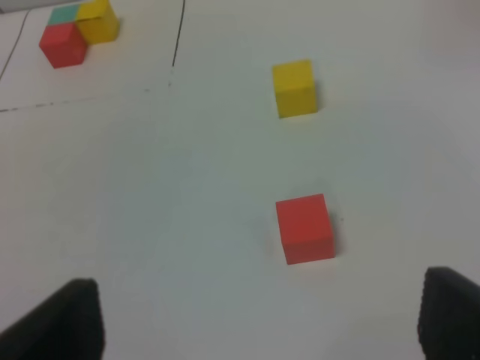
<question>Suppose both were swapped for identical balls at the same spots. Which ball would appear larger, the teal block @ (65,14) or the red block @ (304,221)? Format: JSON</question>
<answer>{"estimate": "the red block"}</answer>
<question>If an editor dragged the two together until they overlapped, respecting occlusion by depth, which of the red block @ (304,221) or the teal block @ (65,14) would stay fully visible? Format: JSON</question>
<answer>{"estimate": "the red block"}</answer>
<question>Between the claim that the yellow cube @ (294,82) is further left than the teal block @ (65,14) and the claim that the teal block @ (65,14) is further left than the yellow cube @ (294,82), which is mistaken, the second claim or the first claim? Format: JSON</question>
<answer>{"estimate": "the first claim"}</answer>
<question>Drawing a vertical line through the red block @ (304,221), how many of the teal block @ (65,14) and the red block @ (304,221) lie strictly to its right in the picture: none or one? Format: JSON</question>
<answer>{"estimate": "none"}</answer>
